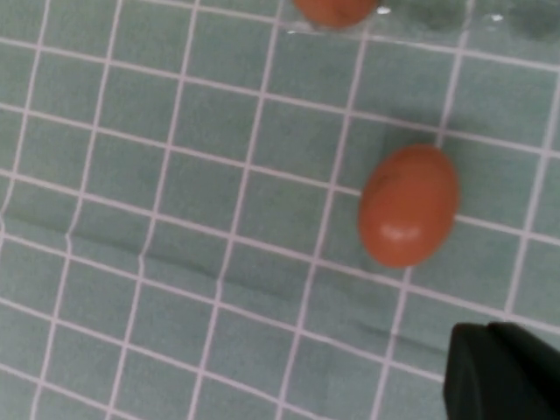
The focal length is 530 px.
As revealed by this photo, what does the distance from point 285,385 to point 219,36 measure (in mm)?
196

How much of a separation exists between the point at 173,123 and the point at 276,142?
0.061m

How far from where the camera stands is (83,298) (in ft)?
1.052

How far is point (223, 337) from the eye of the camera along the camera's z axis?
11.85 inches

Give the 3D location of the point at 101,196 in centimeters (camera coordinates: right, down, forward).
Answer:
(-10.5, -1.5, 31.5)

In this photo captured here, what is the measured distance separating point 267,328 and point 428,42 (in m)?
0.173

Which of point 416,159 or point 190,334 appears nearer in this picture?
point 416,159

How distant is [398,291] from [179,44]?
0.596ft

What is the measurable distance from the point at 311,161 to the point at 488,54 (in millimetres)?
101

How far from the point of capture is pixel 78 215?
0.319 m

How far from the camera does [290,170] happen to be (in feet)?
0.944

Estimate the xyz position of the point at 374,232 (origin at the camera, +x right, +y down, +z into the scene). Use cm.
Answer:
(4.4, 0.5, 24.5)

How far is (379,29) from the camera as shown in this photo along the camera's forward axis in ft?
0.899

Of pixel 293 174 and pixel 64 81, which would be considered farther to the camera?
pixel 64 81

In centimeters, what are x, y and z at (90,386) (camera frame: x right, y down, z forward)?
(-11.3, 9.9, 32.2)

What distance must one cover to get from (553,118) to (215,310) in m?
0.200

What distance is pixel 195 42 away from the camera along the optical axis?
0.298m

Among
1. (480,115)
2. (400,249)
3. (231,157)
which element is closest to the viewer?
(400,249)

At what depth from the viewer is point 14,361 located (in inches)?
13.15

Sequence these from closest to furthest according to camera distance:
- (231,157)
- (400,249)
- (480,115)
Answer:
1. (400,249)
2. (480,115)
3. (231,157)

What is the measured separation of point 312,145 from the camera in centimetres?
28.5

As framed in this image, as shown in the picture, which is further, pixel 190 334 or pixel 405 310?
pixel 190 334

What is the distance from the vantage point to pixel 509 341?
104mm
